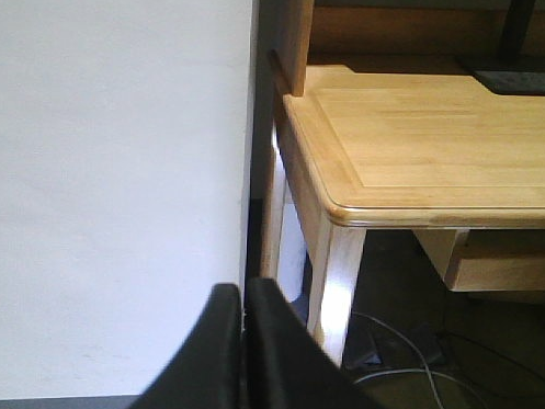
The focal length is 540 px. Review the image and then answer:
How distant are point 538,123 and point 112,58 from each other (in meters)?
0.579

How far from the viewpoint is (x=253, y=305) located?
0.348 feet

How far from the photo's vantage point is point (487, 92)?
0.837 metres

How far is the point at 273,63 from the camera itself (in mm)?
892

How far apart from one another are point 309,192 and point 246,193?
253 mm

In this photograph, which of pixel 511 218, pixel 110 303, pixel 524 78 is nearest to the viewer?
pixel 511 218

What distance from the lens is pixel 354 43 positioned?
97.6 centimetres

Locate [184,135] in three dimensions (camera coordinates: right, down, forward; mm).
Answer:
(-129, -102, 788)

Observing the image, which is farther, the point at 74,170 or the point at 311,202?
the point at 74,170

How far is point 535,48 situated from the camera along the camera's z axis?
1023 mm

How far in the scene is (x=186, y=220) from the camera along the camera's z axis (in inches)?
34.27

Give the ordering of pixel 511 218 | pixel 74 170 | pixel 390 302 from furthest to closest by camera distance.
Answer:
pixel 390 302, pixel 74 170, pixel 511 218

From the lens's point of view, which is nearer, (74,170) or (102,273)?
(74,170)

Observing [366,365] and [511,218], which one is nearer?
[511,218]

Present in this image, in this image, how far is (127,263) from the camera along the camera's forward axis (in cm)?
90.2

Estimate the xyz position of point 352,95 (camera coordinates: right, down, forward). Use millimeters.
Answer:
(117, -159, 796)

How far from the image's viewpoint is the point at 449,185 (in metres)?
0.587

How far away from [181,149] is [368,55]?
0.397 meters

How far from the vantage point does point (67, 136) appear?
30.17 inches

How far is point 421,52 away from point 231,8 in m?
0.443

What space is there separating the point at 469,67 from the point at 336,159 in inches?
17.02

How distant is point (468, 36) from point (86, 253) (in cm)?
77.3

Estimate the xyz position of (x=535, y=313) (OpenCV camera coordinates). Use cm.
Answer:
(73.2, 30.2, 158.1)
